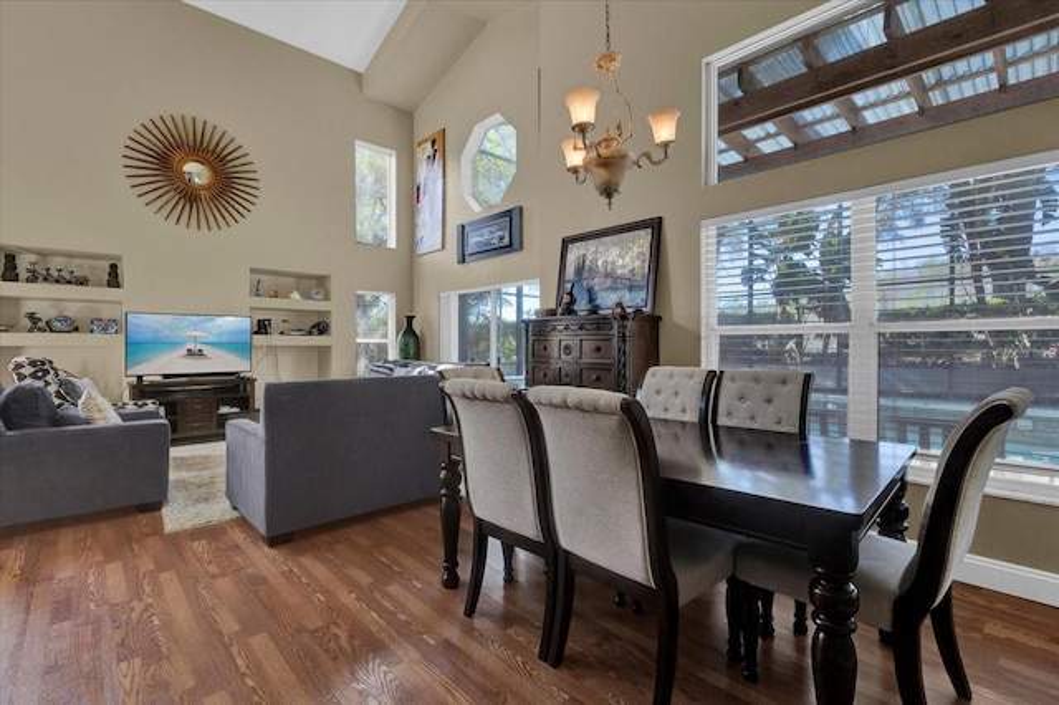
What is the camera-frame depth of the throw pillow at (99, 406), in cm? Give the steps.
Edges: (84, 390), (120, 423)
True size parallel to the image plane ≈ 32.5 cm
Size in the image = sqrt((120 - 84)^2 + (423 - 390)^2) = 49 px
Focal length ≈ 510 px
Distance from the camera = focal length * true size / size in the image = 510 * 32.5 / 49 = 338.3 cm
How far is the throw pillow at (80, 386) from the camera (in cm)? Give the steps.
Edges: (63, 369), (76, 405)
True size parallel to the image plane ≈ 30.7 cm
Size in the image = sqrt((76 - 63)^2 + (405 - 369)^2) = 38 px
Distance from the camera = focal length * true size / size in the image = 510 * 30.7 / 38 = 412.0 cm
